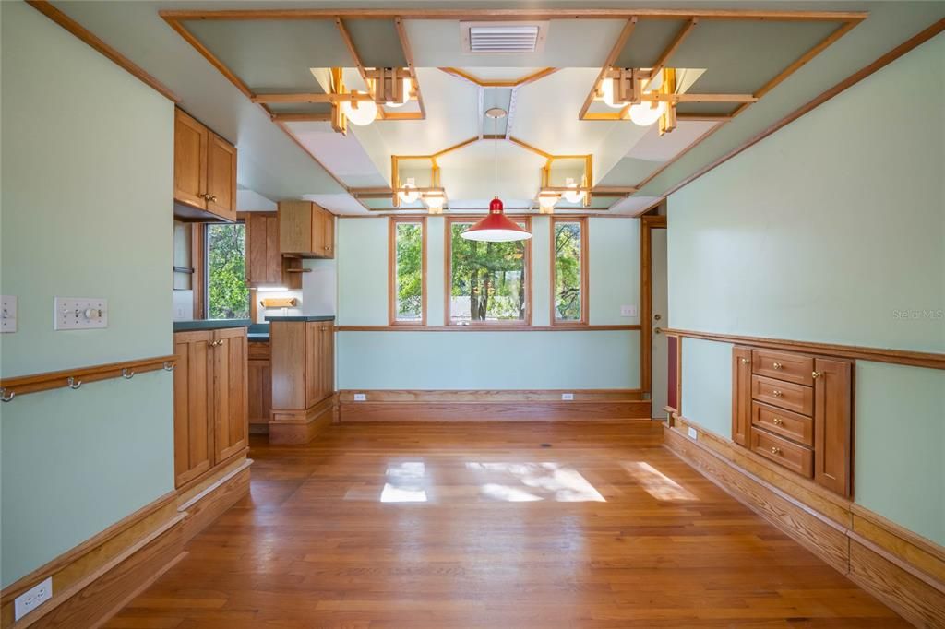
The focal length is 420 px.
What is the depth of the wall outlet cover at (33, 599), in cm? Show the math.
Edge pixels: (51, 577), (15, 621)
True size ≈ 19.9 cm
Apparent size = sqrt((51 - 15)^2 + (621 - 577)^2) = 57 px
Distance = focal length * true size / apparent size = 420 * 19.9 / 57 = 146.6 cm
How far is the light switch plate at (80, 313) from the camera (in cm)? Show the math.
Edge pixels: (53, 314), (107, 314)
True size ≈ 21.5 cm
Apparent size = 107 - 53 = 54 px
Distance = focal length * true size / apparent size = 420 * 21.5 / 54 = 167.2 cm
